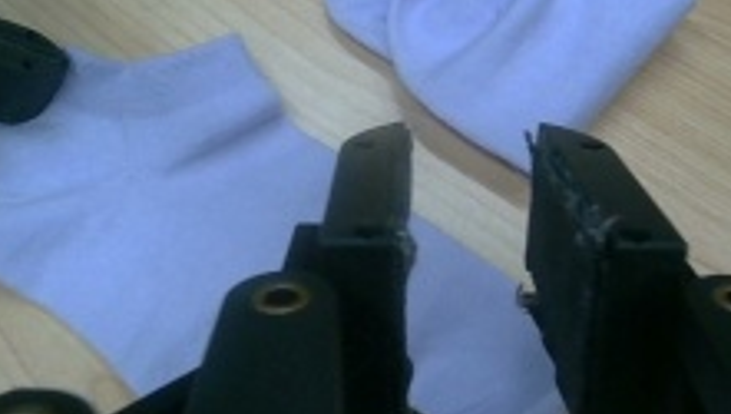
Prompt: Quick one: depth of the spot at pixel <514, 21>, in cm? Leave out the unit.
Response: 21.1

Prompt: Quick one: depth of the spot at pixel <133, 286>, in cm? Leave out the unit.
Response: 19.3

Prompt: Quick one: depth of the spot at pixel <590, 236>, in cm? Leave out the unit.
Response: 7.8

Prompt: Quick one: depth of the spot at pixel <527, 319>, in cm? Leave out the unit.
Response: 18.7

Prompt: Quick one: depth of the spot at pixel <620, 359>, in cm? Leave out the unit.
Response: 7.8

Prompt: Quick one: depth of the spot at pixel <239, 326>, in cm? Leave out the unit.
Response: 6.9

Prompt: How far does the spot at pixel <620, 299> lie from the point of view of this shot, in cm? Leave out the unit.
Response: 7.5

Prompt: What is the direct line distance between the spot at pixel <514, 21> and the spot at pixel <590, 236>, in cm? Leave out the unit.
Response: 14.7

